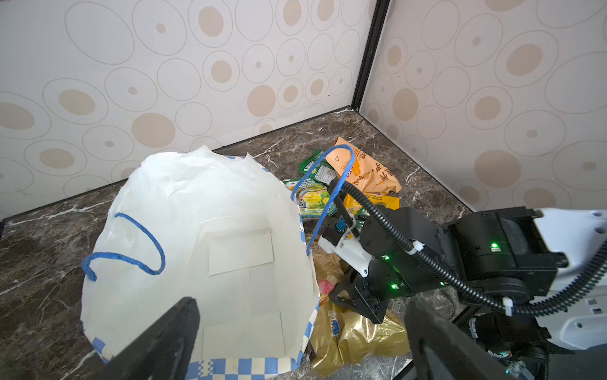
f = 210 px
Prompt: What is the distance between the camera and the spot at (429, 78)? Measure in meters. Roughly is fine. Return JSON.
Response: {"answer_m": 0.66}

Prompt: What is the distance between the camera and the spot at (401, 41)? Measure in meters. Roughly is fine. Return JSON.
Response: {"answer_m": 0.70}

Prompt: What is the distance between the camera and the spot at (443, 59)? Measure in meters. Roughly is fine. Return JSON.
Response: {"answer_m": 0.61}

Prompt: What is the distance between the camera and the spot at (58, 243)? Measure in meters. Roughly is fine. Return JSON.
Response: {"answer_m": 0.50}

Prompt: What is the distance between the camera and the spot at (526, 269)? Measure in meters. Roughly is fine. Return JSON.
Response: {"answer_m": 0.19}

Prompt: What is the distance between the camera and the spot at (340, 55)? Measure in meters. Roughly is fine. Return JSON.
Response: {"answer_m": 0.77}

